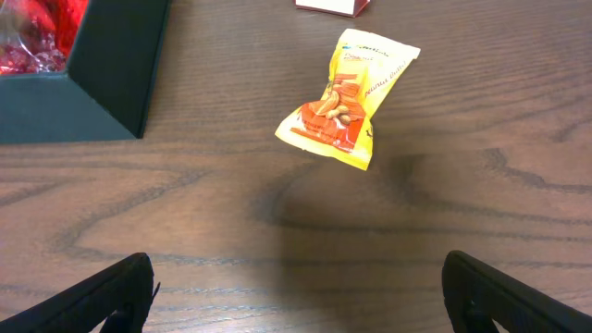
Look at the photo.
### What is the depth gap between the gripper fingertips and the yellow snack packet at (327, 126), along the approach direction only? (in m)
Approximately 0.12m.

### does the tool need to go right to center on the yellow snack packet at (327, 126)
yes

